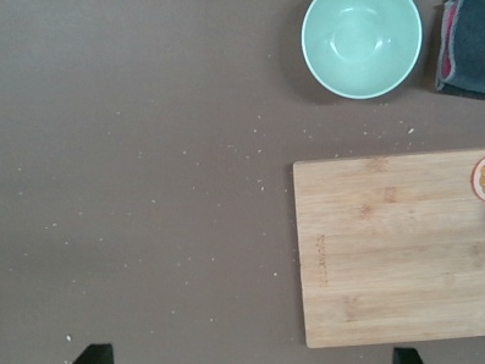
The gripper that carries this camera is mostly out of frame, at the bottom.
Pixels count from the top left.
Prompt: Across and up/down, how far is the mint bowl @ (362, 36) from where the TCP is pointing?
A) 9 cm to the left / 18 cm up
B) 9 cm to the right / 18 cm down
C) 9 cm to the left / 18 cm down
D) 9 cm to the right / 18 cm up
Response: D) 9 cm to the right / 18 cm up

Prompt: Along the approach direction, how far is the mint bowl @ (362, 36) past the fingertips?
A) 37 cm
B) 77 cm
Response: A) 37 cm

